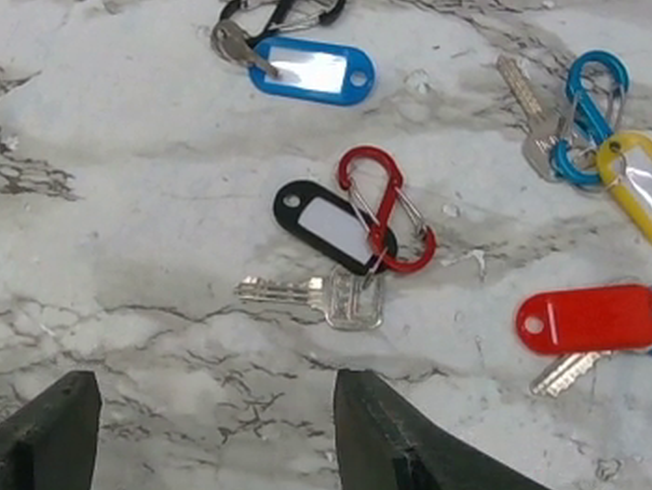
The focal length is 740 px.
Q1. Project the centers of the blue tag at (317, 71) and the blue clip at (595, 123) onto the image's horizontal axis. Which end of the resulting interval, left or right, comes from the blue clip?
A. left
B. right
A1. B

Q2. If the blue tag at (317, 71) were moved halfway toward the blue clip, would it then be left of the blue clip in the camera's view?
A. no
B. yes
A2. B

Q3. Suppose a robot must pull the red-tagged key at (615, 317), not push it, so it lines up with the image centre. Which side of the red-tagged key at (615, 317) should the gripper hold, right or left?
A. right
B. left
A3. B

Q4. Scanning the photo from top to bottom, do you reach the blue clip after the red-tagged key at (615, 317)?
A. no
B. yes
A4. A

